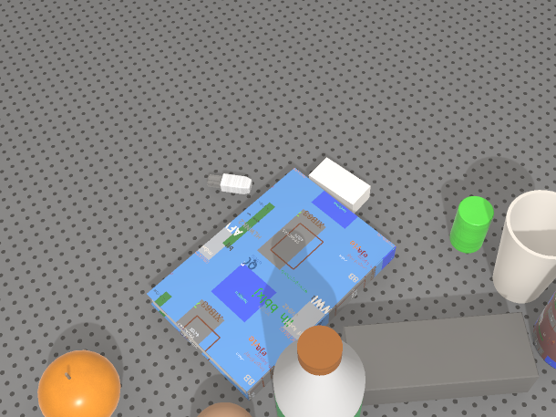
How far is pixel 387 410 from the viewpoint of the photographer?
0.648m

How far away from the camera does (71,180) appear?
0.798 metres

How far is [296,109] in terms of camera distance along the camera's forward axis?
33.07 inches

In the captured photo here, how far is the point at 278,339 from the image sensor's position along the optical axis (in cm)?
66.3

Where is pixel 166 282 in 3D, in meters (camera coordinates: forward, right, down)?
(0.700, -0.107, 0.071)

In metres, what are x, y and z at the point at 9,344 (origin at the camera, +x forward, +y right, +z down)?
(0.697, -0.255, 0.129)

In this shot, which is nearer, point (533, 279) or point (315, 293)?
point (533, 279)

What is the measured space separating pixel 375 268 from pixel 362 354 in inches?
4.01

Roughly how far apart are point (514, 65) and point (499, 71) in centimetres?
2.1

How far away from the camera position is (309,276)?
0.696 m

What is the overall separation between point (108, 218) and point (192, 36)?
0.905 ft

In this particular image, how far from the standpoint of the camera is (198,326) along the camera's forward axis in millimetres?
674

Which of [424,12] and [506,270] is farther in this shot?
[424,12]

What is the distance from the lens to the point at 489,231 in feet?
2.435

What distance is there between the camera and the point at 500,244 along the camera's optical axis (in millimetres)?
657

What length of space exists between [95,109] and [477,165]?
1.445ft
